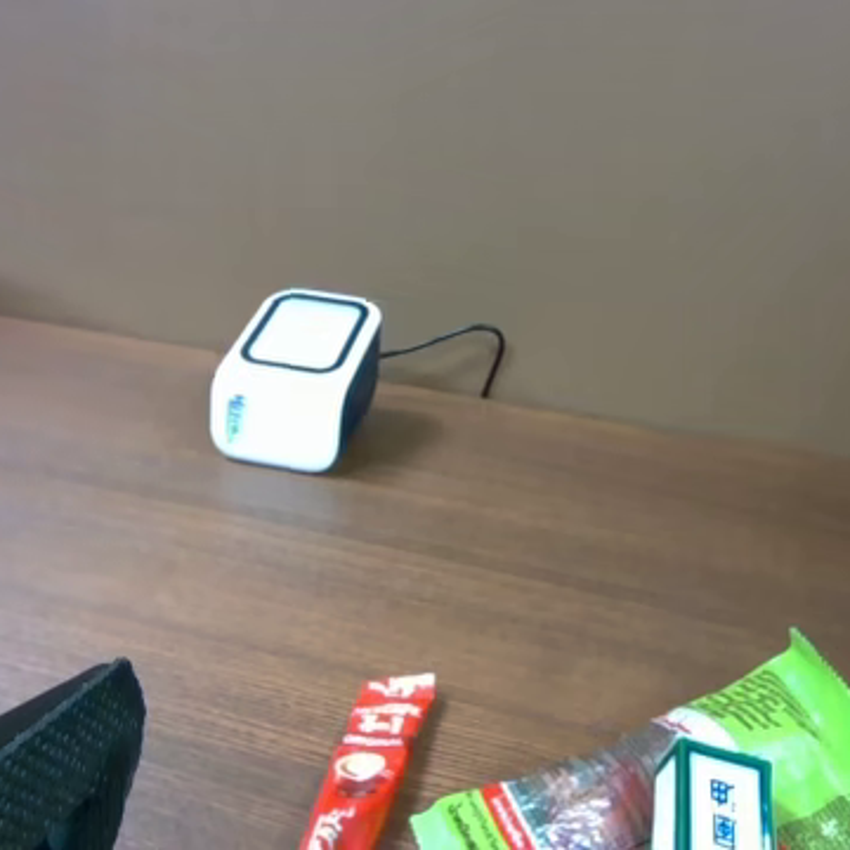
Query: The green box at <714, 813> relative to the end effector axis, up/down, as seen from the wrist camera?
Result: down by 0.132m
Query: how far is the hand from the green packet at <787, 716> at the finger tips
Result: 0.232m
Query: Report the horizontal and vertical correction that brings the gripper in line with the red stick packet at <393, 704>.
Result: left by 0.051m, down by 0.174m
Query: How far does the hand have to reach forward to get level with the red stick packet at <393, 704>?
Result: 0.174m
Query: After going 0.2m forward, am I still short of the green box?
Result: no
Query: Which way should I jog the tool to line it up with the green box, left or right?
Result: right
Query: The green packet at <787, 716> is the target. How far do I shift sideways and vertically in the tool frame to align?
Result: right by 0.104m, down by 0.149m
